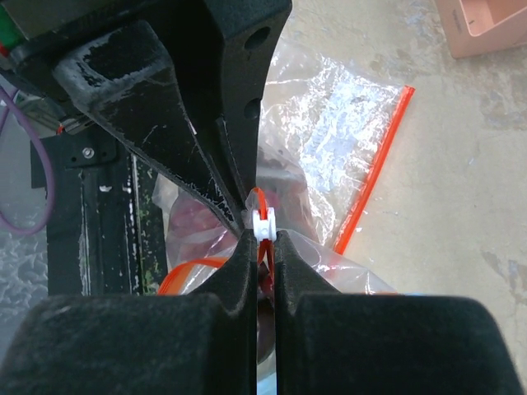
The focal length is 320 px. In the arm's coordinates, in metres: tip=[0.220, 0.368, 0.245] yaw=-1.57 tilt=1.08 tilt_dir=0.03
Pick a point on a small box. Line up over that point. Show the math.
Small box: pixel (467, 20)
Where the gripper would land: (281, 252)
Offset right in the picture ~ 0.217 m
Offset up in the picture ~ 0.260 m
Picture right, in the arm's axes = (cos(yaw), sin(yaw)) = (cos(-1.57), sin(-1.57)) = (0.001, -1.000)
Picture up, in the arm's axes = (-sin(yaw), cos(yaw)) = (1.000, 0.001)
Move = offset right * picture right + offset up * picture up = 0.217 * (0.001, -1.000) + 0.260 * (1.000, 0.001) = (0.260, -0.217) m
Goal = tip + move = (0.220, 0.368) + (0.260, -0.217) = (0.480, 0.151) m
Distance to move = sqrt(0.260**2 + (-0.217)**2) = 0.339 m
Lined up before moving (within 0.02 m)? 0.339 >= 0.02, so no
